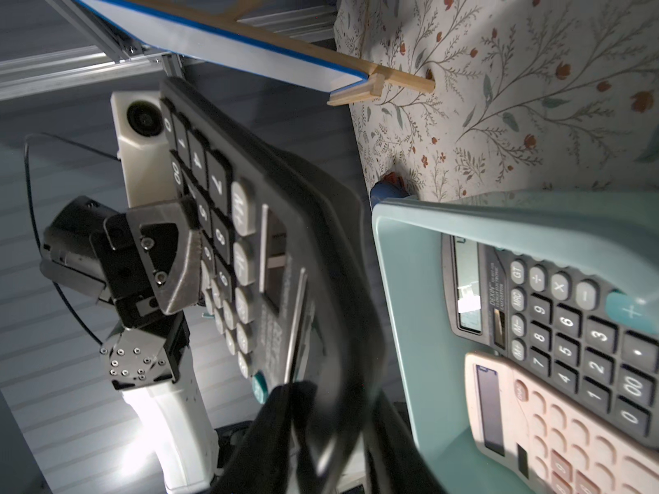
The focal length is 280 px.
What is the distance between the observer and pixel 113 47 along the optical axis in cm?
53.3

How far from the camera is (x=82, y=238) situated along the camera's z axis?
0.720ft

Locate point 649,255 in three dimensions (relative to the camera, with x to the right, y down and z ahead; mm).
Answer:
(82, 2, 71)

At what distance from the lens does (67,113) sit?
59.1 centimetres

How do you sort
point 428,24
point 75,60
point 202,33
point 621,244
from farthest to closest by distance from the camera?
point 75,60
point 428,24
point 202,33
point 621,244

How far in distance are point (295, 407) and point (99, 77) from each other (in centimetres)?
79.5

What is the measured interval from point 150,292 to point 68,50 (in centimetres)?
67.0

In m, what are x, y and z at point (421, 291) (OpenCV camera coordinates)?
(0.089, 0.040, 0.270)

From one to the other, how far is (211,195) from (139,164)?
10.4cm

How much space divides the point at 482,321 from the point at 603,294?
0.10 meters

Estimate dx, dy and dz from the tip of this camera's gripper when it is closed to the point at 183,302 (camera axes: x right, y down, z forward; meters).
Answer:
(-0.088, -0.018, 0.070)

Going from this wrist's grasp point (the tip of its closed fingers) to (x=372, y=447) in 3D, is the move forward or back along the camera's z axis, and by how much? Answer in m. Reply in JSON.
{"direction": "back", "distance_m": 0.019}

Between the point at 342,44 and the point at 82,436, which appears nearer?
the point at 342,44

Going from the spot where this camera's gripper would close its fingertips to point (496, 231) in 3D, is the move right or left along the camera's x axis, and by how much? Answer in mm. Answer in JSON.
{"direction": "right", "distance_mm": 70}

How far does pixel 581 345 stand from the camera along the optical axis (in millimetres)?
178

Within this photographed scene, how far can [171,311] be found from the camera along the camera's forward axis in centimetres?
16.9

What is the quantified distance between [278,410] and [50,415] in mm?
933

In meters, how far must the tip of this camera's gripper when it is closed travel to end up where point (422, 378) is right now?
0.23

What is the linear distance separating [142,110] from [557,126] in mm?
306

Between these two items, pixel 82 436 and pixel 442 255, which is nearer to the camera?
pixel 442 255

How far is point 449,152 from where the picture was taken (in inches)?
13.86

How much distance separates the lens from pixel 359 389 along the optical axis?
66 mm

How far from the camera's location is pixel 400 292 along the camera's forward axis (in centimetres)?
26.8

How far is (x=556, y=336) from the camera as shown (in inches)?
7.49

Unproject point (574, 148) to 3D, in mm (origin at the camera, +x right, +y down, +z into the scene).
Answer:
(188, -71, 210)

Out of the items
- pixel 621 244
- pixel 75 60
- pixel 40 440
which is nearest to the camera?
pixel 621 244

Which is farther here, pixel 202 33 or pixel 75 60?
pixel 75 60
